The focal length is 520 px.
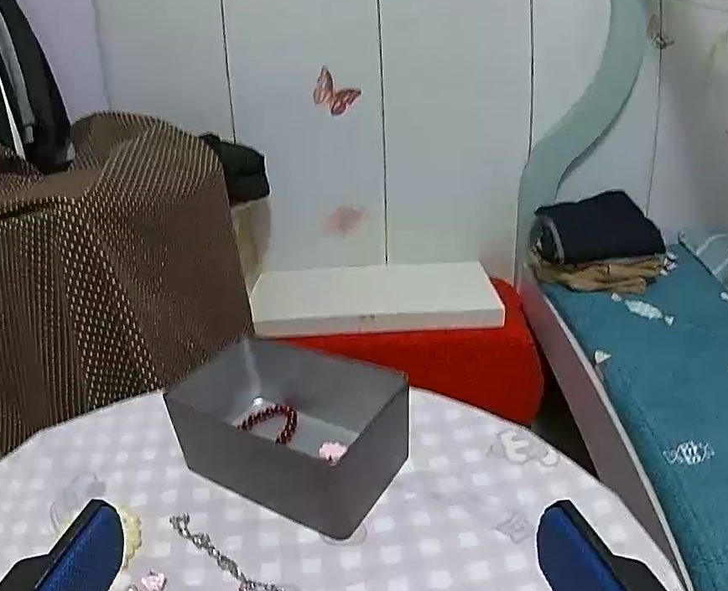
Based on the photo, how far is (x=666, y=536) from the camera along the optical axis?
58.9cm

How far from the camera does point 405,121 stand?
4.307 feet

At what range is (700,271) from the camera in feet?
4.113

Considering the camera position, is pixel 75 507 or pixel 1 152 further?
pixel 1 152

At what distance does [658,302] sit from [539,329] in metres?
0.319

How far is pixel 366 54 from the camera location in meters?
1.237

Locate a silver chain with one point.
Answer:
(222,560)

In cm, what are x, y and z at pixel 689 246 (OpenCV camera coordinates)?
(99.8, -17.9, 136.2)

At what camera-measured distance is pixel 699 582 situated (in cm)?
48.8

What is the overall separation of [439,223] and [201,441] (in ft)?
3.924

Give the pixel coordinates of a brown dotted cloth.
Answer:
[61, 267]

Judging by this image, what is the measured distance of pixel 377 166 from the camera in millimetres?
1366

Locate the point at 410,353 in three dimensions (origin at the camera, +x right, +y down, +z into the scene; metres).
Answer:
(0.109, 0.134, 1.205)

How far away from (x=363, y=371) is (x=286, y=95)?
1117mm

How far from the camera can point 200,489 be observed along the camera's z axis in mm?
335

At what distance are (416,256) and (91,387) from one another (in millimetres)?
991

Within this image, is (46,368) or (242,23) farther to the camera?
(242,23)

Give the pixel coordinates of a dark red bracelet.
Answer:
(273, 419)

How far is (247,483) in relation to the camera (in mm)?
315
